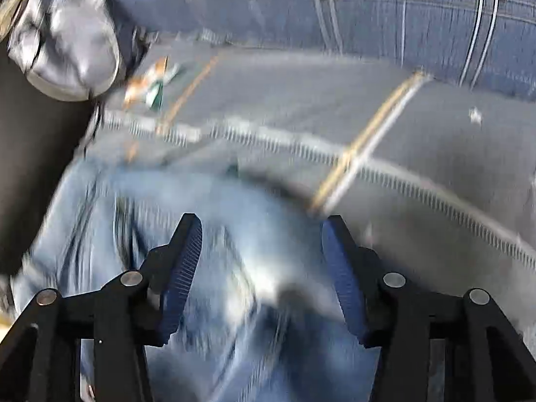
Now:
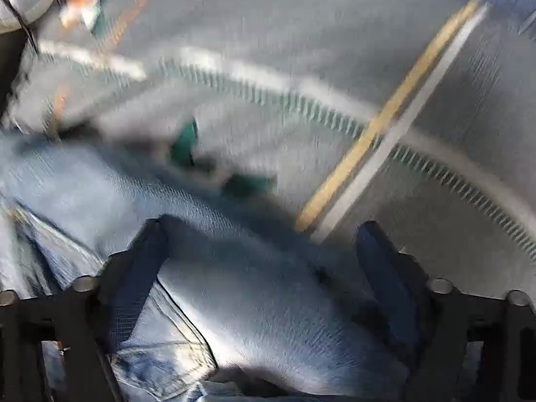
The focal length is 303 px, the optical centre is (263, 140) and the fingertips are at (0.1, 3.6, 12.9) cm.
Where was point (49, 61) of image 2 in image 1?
[113, 128]
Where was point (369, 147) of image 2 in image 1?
[343, 172]
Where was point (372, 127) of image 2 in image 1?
[344, 160]
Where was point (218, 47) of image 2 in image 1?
[249, 117]
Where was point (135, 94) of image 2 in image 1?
[191, 149]
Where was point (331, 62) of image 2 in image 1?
[320, 123]
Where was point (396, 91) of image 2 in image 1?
[360, 136]
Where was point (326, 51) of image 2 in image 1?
[317, 116]
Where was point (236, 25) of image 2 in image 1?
[260, 104]
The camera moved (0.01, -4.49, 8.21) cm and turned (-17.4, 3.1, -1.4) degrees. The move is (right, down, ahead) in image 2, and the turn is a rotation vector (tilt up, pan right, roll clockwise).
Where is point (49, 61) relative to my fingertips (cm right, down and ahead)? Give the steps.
In image 1: (113, 128)
Lens distortion: too large to triangulate
Depth by eye ≈ 20.9 cm
Right of the camera ≈ -18.7 cm
Down from the camera ≈ -6.8 cm
Offset = (right, down, depth) − fingertips = (-18.7, -6.8, 20.9) − (0.1, 3.6, 12.9) = (-18.8, -10.4, 8.0) cm
Between the fingers? no
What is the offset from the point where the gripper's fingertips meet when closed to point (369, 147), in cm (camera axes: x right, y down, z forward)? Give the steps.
In image 1: (343, 172)
Lens distortion: small
Corrected for the turn = (343, 172) rotated by (17.4, -3.1, 1.4) degrees = (327, 81)
Shift in y = 81 − 147 = -66 px
Pixels from centre = 81 − 140 = -59 px
Depth = (focal length × move down − pixels from centre × move ahead) ÷ shift = (303 × (-4.49) − (-59) × 8.21) ÷ (-66) = (-1360.47 − (-484.39)) ÷ (-66) = -876.08 ÷ (-66) = 13.3 cm
Right of the camera ≈ 4.9 cm
Down from the camera ≈ 0.3 cm
Offset = (right, down, depth) − fingertips = (4.9, 0.3, 13.3) − (0.1, 3.6, 12.9) = (4.8, -3.3, 0.4) cm
Between the fingers? no
